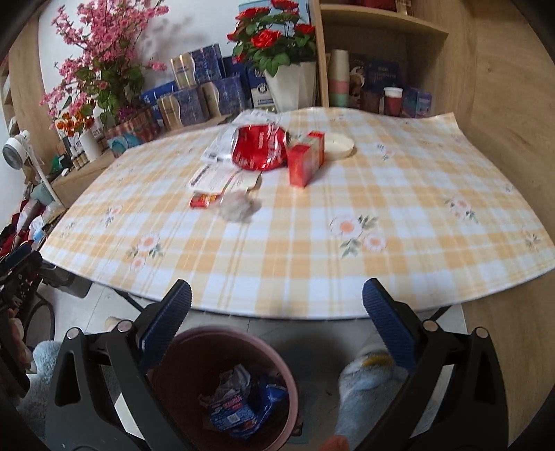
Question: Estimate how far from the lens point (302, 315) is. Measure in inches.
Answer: 7 inches or so.

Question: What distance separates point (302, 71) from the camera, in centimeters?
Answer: 51 centimeters, roughly.

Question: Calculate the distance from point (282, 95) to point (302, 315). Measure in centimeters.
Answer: Around 62 centimeters, point to point.

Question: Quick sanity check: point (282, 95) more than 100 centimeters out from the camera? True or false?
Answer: false

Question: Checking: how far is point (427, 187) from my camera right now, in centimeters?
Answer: The depth is 28 centimeters.

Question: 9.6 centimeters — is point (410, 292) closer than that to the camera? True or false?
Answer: false

